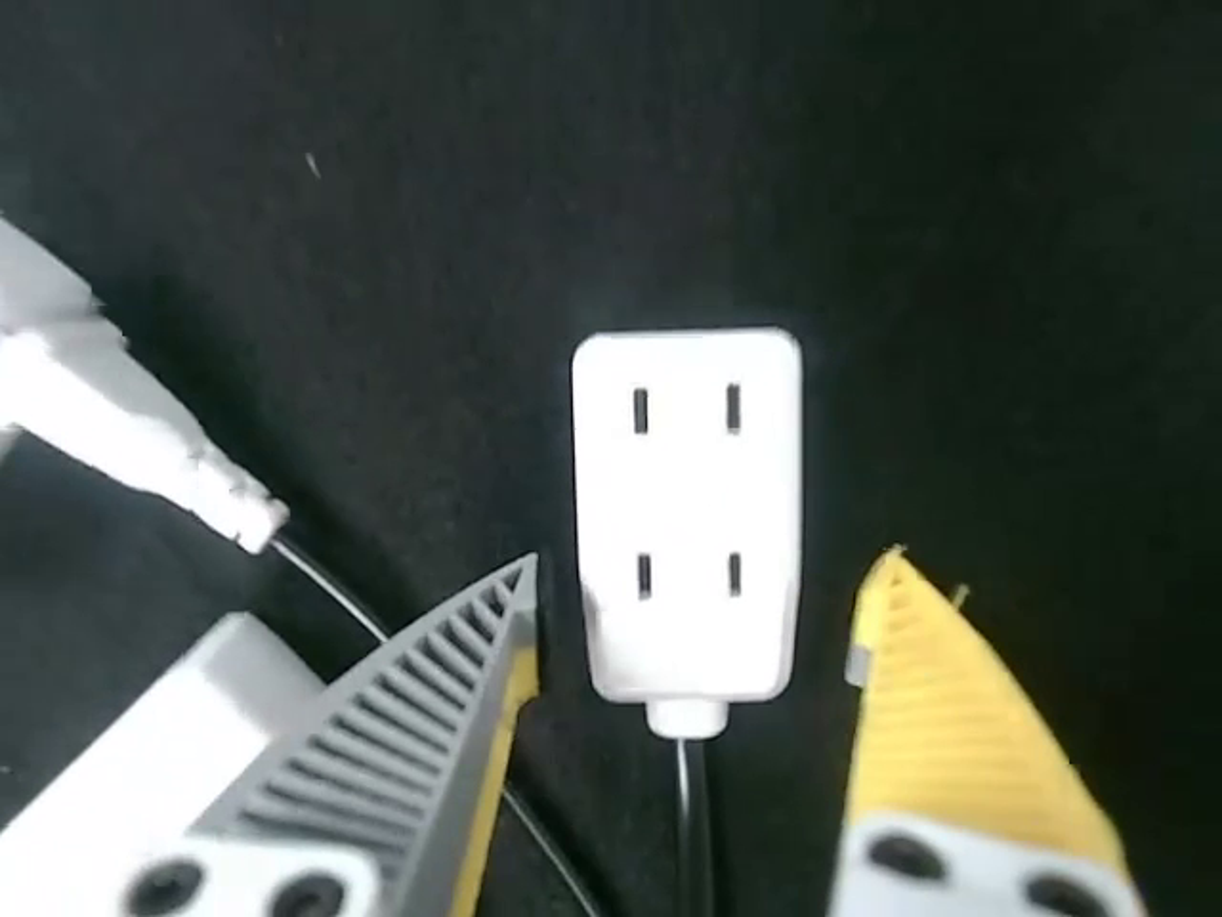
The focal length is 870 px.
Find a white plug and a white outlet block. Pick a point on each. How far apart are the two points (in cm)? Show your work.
White plug: pixel (115, 423), depth ≈ 11.7 cm
White outlet block: pixel (688, 505), depth ≈ 12.1 cm
Gap across the image ≈ 7.8 cm
Depth gap = 12.1 − 11.7 = 0.4 cm
Straight-line distance = √(gap across the image² + depth gap²) = √(7.8² + 0.4²) = 7.8 cm
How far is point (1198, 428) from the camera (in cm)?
13.6
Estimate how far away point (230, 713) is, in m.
0.12
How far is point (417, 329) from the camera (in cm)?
13.5
